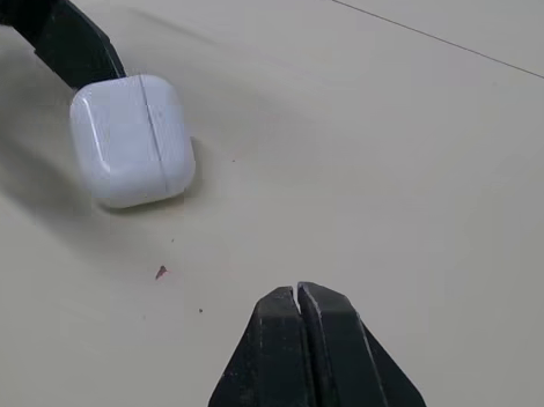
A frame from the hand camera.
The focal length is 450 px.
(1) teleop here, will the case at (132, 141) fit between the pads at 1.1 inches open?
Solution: No
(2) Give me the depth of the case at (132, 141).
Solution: 7.1 inches
